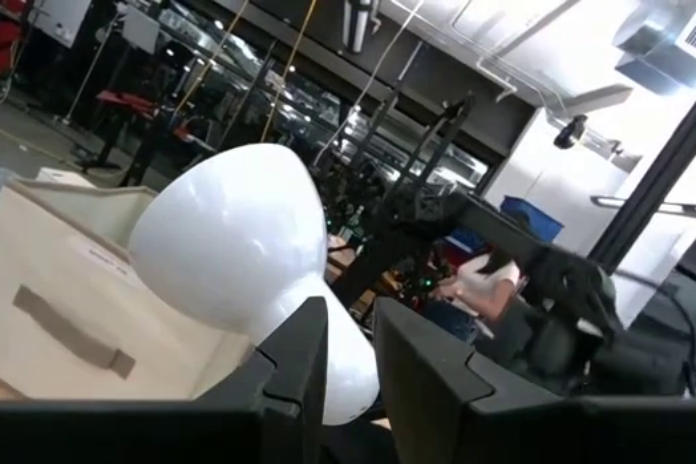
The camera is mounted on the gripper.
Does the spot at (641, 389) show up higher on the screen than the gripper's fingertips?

No.

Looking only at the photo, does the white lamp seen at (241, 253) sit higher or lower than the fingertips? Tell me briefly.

In the photo, the white lamp seen at (241, 253) appears higher than the fingertips.

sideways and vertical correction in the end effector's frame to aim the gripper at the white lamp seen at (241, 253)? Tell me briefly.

Go 1.9 inches left and 1.2 inches down.

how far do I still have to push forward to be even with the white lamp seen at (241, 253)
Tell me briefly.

I'd say 4.8 inches.

